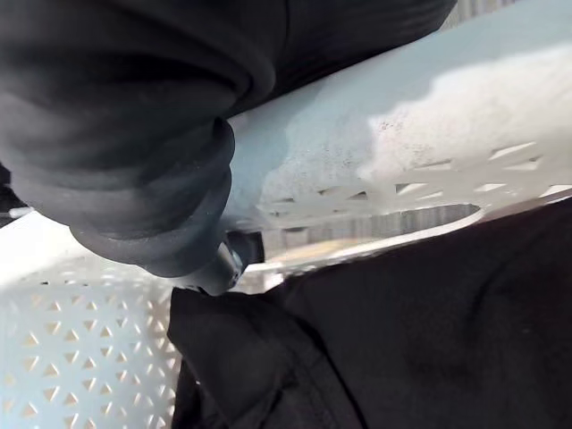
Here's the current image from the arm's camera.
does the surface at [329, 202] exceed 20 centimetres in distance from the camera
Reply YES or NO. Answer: NO
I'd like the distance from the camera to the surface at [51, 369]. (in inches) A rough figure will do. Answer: 5 inches
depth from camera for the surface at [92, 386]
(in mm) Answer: 166 millimetres
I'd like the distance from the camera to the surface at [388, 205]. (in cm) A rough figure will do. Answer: 9 centimetres
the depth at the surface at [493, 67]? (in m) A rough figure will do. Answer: 0.05 metres
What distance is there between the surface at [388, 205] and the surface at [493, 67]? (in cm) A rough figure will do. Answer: 5 centimetres
